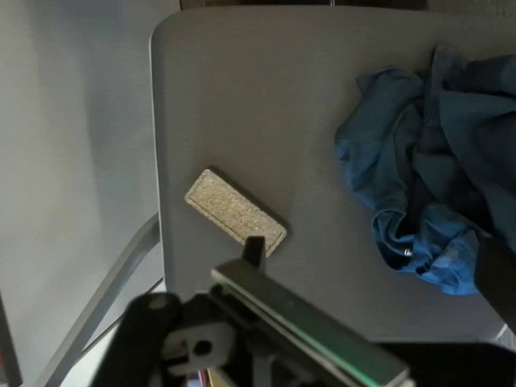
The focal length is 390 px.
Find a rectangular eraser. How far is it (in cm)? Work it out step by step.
Location: (236, 210)
Endpoints: (195, 180), (278, 246)
Size in pixels = √((278 − 195)² + (246 − 180)²) = 106 px
True size ≈ 13.0 cm
Depth = focal length × true size / size in pixels = 390 × 13.0 / 106 = 47.8 cm
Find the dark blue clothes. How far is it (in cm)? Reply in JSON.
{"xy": [451, 144], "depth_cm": 41.7}
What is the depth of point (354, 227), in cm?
50.9
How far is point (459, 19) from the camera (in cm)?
44.1
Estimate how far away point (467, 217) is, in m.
0.408
